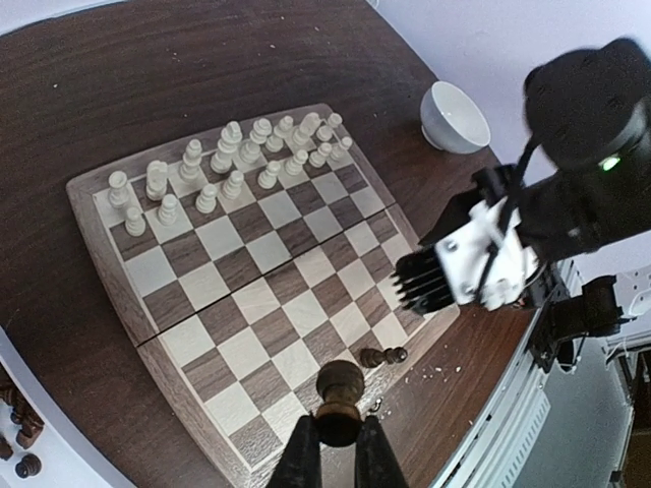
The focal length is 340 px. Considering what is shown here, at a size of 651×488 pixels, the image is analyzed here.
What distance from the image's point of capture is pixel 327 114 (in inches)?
14.44

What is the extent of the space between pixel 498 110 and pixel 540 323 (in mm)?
419

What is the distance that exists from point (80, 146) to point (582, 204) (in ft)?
1.29

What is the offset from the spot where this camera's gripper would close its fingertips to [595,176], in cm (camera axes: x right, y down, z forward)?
(11.7, -8.8, 2.8)

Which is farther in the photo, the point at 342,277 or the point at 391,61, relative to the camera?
the point at 391,61

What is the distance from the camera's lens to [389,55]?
1.748 feet

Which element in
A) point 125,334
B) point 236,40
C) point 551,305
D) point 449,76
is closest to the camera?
point 125,334

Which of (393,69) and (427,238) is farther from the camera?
(393,69)

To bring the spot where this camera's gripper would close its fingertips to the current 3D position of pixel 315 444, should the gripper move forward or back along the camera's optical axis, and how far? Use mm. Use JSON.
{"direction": "back", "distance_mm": 17}

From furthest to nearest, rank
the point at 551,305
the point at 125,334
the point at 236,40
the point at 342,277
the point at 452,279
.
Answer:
the point at 551,305, the point at 236,40, the point at 342,277, the point at 125,334, the point at 452,279

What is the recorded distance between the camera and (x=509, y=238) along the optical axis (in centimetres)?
18.1

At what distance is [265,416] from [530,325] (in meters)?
0.42

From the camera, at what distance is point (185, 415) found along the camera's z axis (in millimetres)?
204

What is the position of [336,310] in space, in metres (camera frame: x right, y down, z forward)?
(0.001, 0.048, 0.289)

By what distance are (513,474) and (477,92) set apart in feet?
2.22

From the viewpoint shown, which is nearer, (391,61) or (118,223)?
(118,223)

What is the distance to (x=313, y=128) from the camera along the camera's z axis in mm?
312

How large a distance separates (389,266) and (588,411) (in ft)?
1.80

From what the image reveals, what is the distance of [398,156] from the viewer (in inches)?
17.23

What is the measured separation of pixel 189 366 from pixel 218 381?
23 mm

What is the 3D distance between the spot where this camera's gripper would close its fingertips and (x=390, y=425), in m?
0.24

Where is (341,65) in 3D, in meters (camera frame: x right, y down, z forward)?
(0.010, -0.278, 0.455)

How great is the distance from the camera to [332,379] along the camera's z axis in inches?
4.19

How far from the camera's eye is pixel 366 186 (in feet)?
1.16

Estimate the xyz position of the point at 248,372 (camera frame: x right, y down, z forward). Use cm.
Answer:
(-6.3, 8.7, 23.6)

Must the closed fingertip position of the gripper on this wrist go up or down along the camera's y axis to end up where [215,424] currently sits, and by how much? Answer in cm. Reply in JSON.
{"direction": "down", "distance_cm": 6.7}

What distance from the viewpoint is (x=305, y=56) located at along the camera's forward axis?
1.394ft
